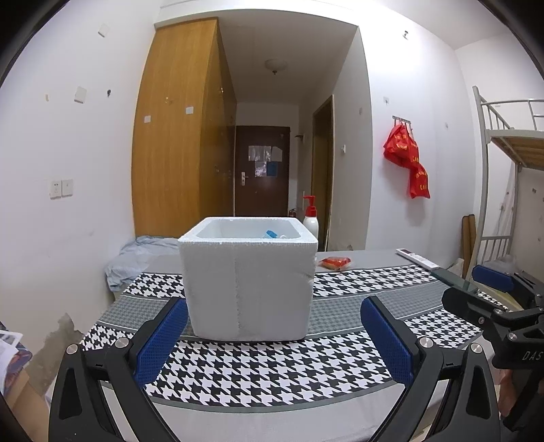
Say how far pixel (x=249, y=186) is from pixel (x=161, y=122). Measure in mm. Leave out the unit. 2696
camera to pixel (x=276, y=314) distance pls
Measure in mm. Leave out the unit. 277
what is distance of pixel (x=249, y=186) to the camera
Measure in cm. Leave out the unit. 391.1
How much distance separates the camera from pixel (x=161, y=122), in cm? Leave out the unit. 124.4
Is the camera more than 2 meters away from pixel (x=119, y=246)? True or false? False
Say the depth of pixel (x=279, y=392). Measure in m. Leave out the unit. 0.201
